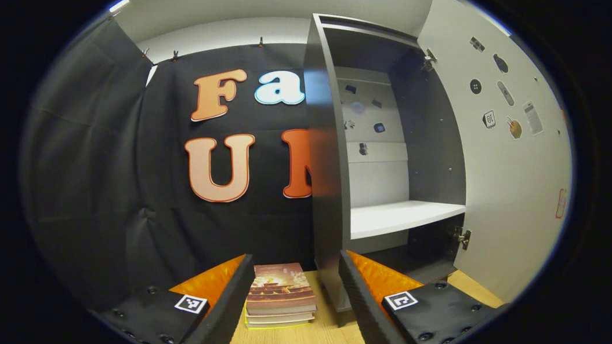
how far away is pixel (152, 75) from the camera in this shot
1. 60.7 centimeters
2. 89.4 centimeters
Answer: 1. 60.7 centimeters
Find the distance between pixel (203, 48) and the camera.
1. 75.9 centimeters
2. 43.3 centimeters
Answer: 1. 75.9 centimeters
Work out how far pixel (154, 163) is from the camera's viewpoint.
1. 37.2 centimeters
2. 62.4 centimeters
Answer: 2. 62.4 centimeters
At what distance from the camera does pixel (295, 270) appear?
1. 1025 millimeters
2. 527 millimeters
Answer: 2. 527 millimeters
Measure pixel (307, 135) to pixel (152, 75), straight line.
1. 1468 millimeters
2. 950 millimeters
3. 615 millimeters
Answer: 2. 950 millimeters
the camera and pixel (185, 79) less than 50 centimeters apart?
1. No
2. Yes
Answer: 1. No
